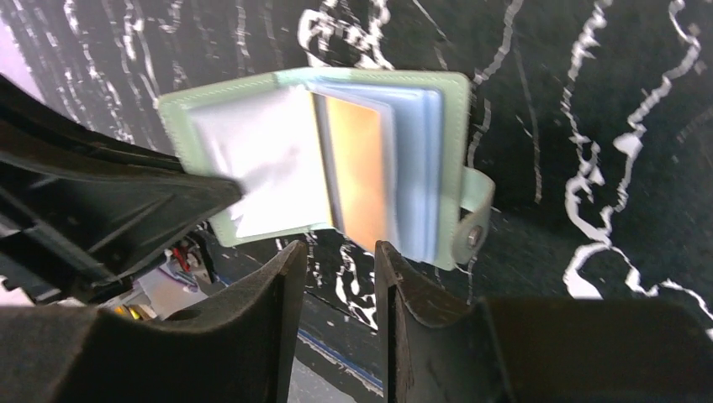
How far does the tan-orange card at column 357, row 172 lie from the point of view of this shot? The camera is 183 mm from the tan-orange card at column 357, row 172.
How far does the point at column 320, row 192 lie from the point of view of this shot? The camera is 216 mm from the point at column 320, row 192.
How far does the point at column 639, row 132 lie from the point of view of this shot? The camera is 122 mm from the point at column 639, row 132.
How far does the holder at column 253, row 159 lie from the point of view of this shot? The camera is 203 mm from the holder at column 253, row 159.
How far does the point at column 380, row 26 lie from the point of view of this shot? The camera is 161 mm from the point at column 380, row 26.
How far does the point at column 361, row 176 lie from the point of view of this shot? The camera is 182 mm from the point at column 361, row 176.
